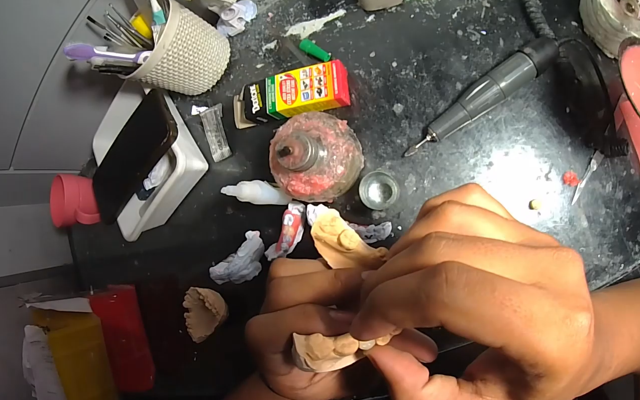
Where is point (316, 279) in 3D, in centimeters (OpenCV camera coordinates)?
(-0.2, 3.8, 14.5)

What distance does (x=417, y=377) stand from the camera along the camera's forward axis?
0.370 feet

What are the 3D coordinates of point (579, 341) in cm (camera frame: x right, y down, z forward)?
(8.2, 4.1, 6.3)

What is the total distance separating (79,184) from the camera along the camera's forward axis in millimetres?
363

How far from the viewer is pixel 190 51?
0.903 feet

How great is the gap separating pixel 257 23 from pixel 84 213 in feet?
1.156

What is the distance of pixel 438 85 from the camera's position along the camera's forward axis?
25.3cm

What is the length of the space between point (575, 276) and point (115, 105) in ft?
1.572

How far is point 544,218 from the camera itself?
8.46 inches

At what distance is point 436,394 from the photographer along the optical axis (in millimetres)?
106

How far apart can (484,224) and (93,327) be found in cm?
42.0

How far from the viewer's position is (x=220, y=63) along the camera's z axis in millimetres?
322

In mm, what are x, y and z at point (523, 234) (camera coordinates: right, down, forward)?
(83, 12, 106)

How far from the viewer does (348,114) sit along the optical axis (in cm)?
28.6

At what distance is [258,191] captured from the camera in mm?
259

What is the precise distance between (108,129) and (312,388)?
41.3cm
